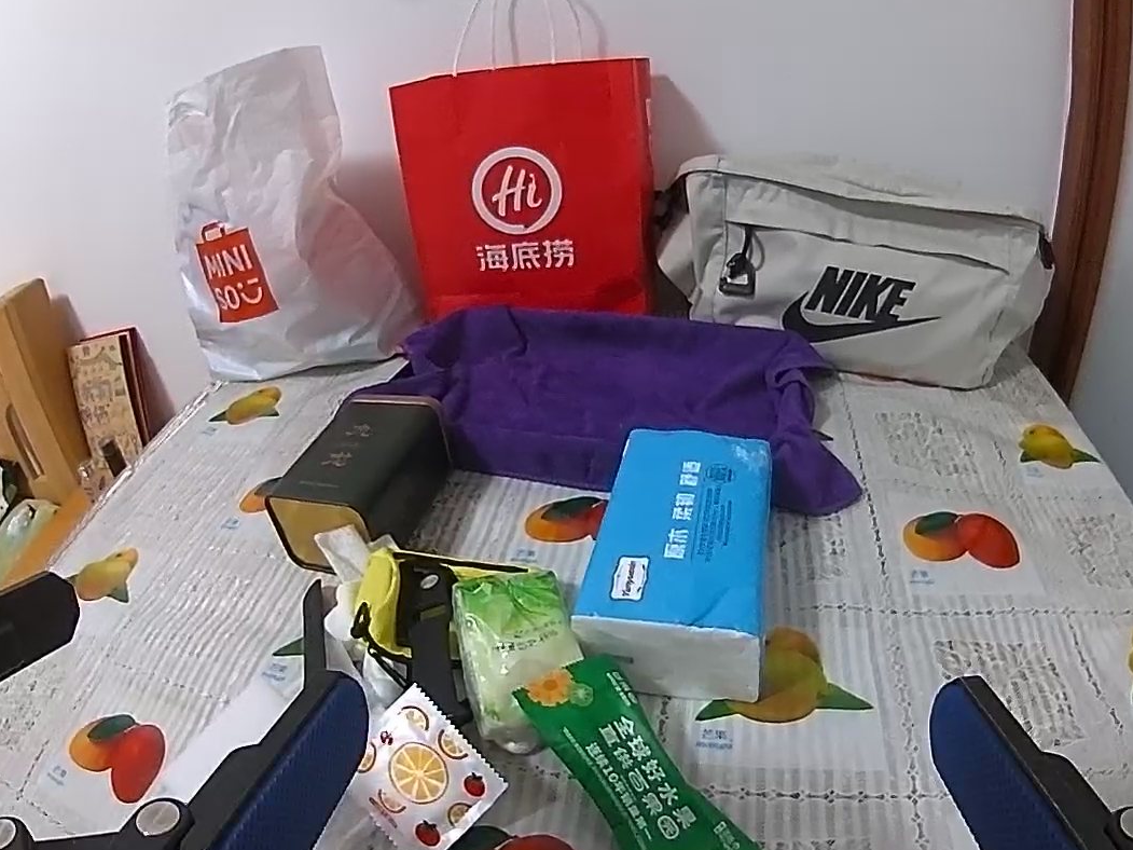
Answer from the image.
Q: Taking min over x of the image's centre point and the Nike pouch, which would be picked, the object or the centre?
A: The centre.
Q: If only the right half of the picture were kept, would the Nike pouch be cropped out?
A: No.
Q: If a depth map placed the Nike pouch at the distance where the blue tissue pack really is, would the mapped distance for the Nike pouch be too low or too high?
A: Too low.
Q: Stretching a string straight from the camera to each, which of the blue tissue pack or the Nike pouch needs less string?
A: The blue tissue pack.
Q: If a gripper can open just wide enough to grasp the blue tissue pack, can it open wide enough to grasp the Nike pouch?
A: No.
